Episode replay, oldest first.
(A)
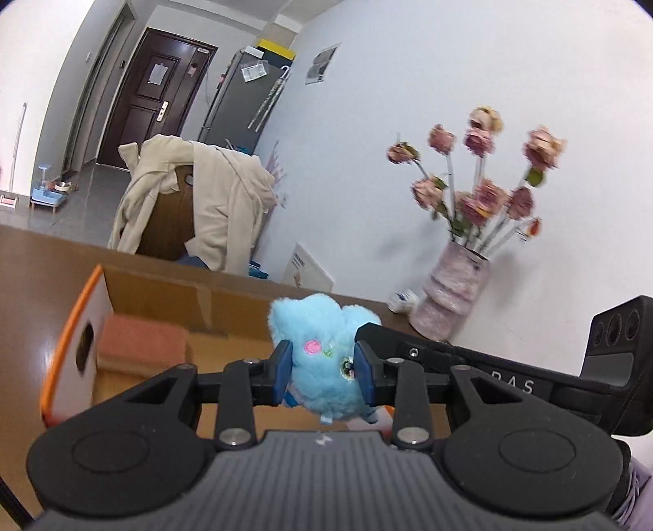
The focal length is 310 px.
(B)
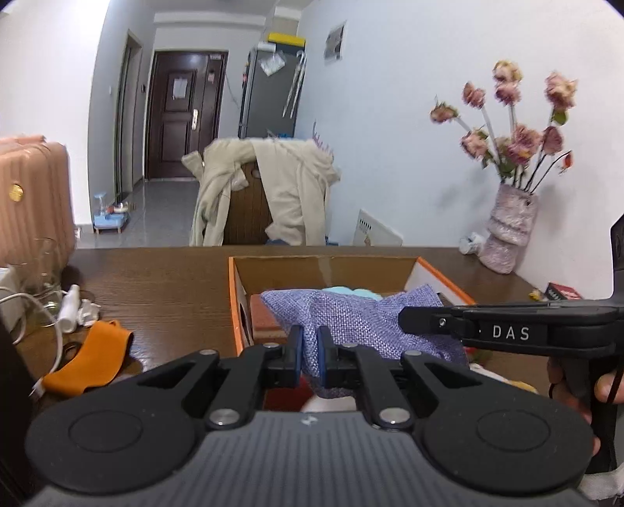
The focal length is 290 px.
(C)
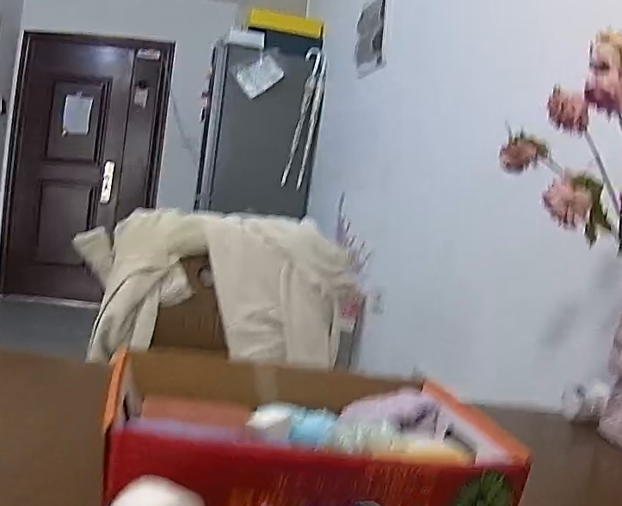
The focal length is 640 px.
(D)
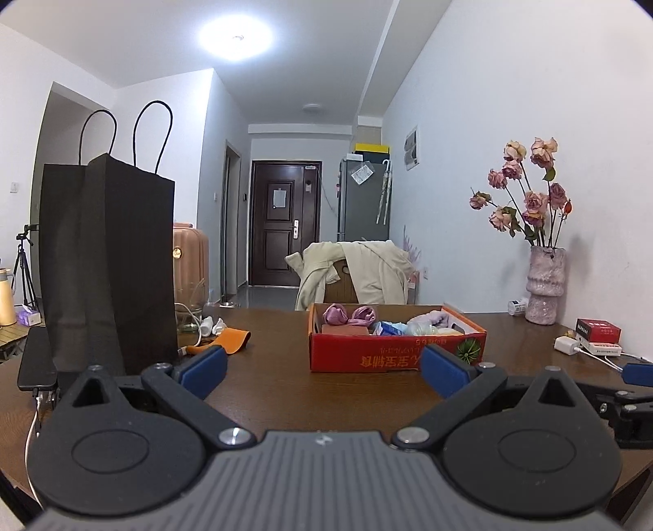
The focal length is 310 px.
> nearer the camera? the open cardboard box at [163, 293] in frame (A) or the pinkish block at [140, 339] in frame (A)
The pinkish block
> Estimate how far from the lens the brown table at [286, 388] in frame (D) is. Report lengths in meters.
0.443 m
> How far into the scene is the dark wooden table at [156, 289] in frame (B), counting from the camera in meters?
0.418 m
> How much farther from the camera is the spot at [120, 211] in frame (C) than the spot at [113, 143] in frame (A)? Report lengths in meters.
1.481 m
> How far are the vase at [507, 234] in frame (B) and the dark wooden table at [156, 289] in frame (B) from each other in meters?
0.807 m
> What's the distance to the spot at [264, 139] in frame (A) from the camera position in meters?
2.551 m
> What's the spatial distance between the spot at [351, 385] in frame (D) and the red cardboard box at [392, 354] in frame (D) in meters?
0.090 m
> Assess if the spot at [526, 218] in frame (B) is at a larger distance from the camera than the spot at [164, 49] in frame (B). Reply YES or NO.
NO
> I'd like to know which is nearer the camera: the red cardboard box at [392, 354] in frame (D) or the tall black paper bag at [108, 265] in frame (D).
The tall black paper bag
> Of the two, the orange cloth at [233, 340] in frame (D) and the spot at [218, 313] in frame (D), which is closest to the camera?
The orange cloth at [233, 340] in frame (D)
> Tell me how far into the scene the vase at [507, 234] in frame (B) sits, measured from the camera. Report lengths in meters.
0.643 m
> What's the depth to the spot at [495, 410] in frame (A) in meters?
0.062 m
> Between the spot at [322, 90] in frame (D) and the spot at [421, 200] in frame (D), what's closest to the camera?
The spot at [421, 200] in frame (D)
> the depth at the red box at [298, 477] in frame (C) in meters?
0.422 m
